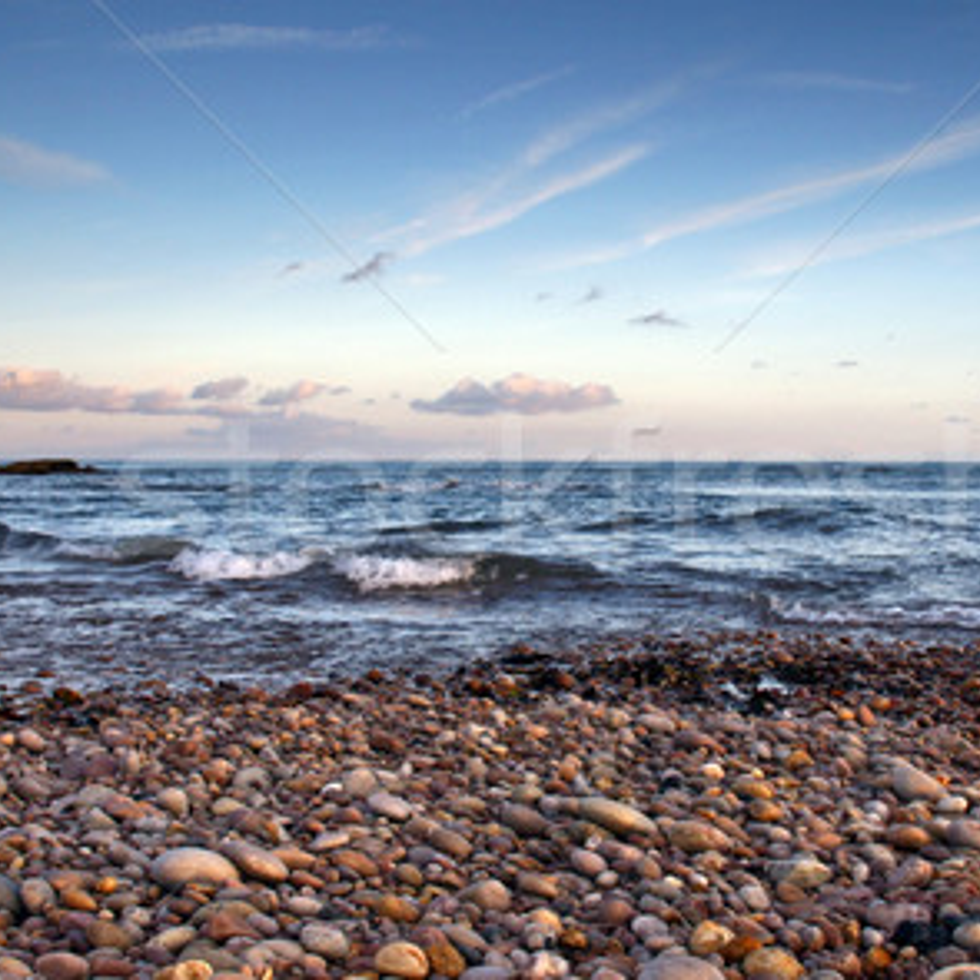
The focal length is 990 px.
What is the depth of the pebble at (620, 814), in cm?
418.0
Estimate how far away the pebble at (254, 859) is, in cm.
365.0
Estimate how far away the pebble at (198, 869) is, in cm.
358.2
